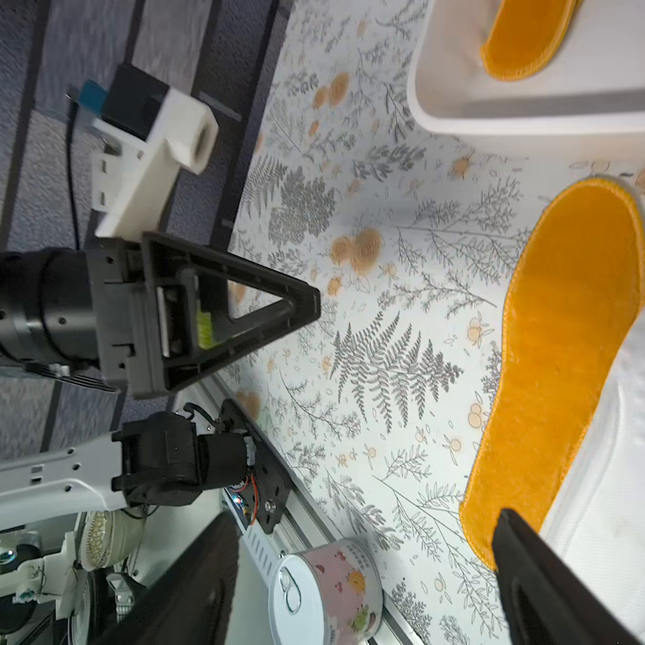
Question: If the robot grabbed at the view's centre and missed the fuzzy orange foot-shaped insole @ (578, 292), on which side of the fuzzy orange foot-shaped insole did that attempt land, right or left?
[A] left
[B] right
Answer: [A]

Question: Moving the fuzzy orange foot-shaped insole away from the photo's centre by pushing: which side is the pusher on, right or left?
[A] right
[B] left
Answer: [B]

